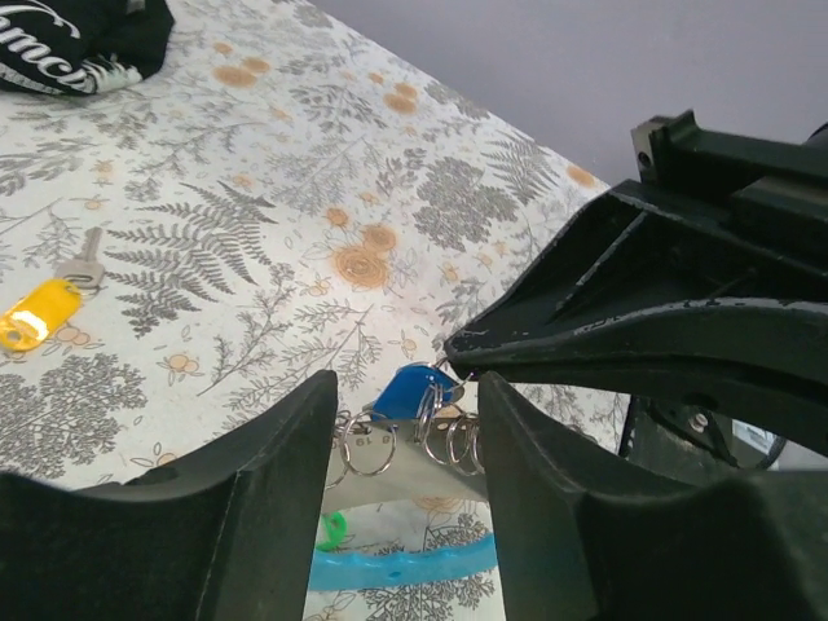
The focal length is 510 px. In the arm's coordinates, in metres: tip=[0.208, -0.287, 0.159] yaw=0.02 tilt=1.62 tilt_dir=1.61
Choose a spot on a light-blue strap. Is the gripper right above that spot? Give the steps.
Light-blue strap: at (346, 569)
Going straight down, the gripper lands at: (339, 489)
Error right in the image ~ 0.018 m
Error up in the image ~ -0.014 m
Image right, in the arm's axes = (cos(yaw), sin(yaw)) = (cos(0.02), sin(0.02)) = (1.000, 0.020)
Image up, in the arm's axes = (-sin(yaw), cos(yaw)) = (-0.020, 1.000)
Move = error right * image right + error up * image up = 0.018 * (1.000, 0.020) + (-0.014) * (-0.020, 1.000) = (0.018, -0.014) m
Target = tip + move = (0.208, -0.287) + (0.018, -0.014) = (0.226, -0.301) m
Distance to move = sqrt(0.018**2 + (-0.014)**2) = 0.023 m
Lined up (within 0.02 m)? 0.023 >= 0.02, so no
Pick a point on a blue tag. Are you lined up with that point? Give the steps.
Blue tag: at (404, 393)
Going straight down, the gripper lands at: (339, 489)
Error right in the image ~ 0.012 m
Error up in the image ~ 0.022 m
Image right, in the arm's axes = (cos(yaw), sin(yaw)) = (cos(0.02), sin(0.02)) = (1.000, 0.020)
Image up, in the arm's axes = (-sin(yaw), cos(yaw)) = (-0.020, 1.000)
Move = error right * image right + error up * image up = 0.012 * (1.000, 0.020) + 0.022 * (-0.020, 1.000) = (0.012, 0.022) m
Target = tip + move = (0.208, -0.287) + (0.012, 0.022) = (0.220, -0.265) m
Distance to move = sqrt(0.012**2 + 0.022**2) = 0.025 m
Lined up (within 0.02 m)? 0.025 >= 0.02, so no
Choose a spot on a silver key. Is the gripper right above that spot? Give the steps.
Silver key: at (82, 271)
Going straight down, the gripper lands at: (339, 489)
Error right in the image ~ -0.158 m
Error up in the image ~ 0.138 m
Image right, in the arm's axes = (cos(yaw), sin(yaw)) = (cos(0.02), sin(0.02)) = (1.000, 0.020)
Image up, in the arm's axes = (-sin(yaw), cos(yaw)) = (-0.020, 1.000)
Move = error right * image right + error up * image up = -0.158 * (1.000, 0.020) + 0.138 * (-0.020, 1.000) = (-0.161, 0.135) m
Target = tip + move = (0.208, -0.287) + (-0.161, 0.135) = (0.047, -0.152) m
Distance to move = sqrt((-0.161)**2 + 0.135**2) = 0.210 m
Lined up (within 0.02 m)? 0.210 >= 0.02, so no
